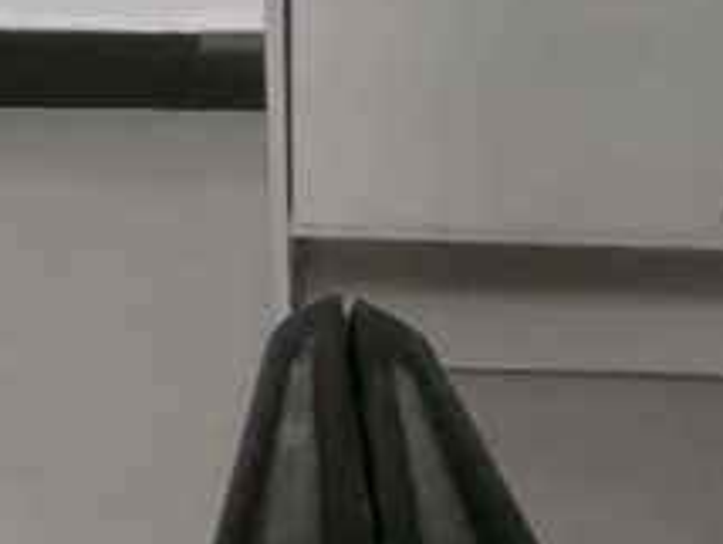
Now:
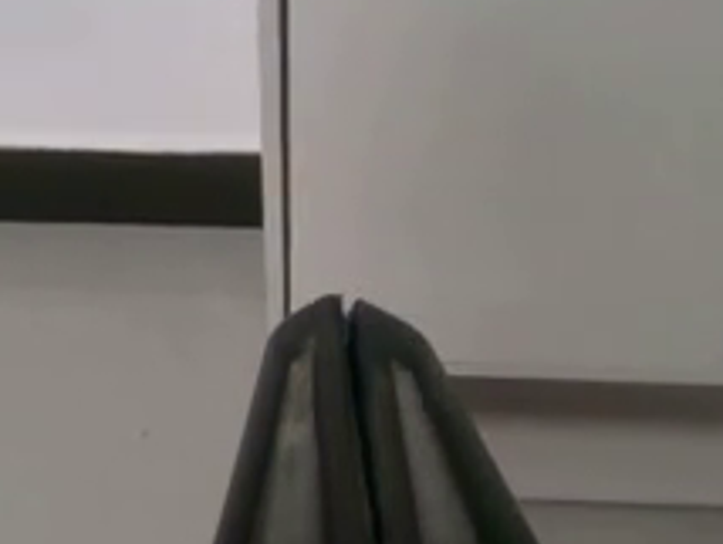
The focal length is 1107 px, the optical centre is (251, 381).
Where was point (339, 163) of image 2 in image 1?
[341, 21]
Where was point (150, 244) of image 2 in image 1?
[152, 127]
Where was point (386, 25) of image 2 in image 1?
out of view
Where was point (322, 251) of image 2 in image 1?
[325, 113]
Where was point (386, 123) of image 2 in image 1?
out of view
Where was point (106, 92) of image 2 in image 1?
out of view
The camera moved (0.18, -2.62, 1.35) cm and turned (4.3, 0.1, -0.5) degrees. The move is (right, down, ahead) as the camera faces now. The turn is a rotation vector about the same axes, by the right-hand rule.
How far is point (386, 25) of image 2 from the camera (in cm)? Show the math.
Same point in image 1: out of view, so can't triangulate
Depth ≈ 42.2 cm
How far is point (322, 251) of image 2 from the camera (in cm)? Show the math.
Same point in image 1: (325, 113)
Lens distortion: small
Without the rotation = (325, 113) rotated by (-4.3, -0.1, 0.5) degrees = (324, 200)
Shift in y = 200 − 251 = -51 px
Pixels from centre = 200 − 381 = -181 px
Depth = (focal length × move down − pixels from centre × move ahead) / shift = (1107 × (-2.62) − (-181) × 1.35) / (-51) = (-2900.34 − (-244.35)) / (-51) = -2655.99 / (-51) = 52.1 cm
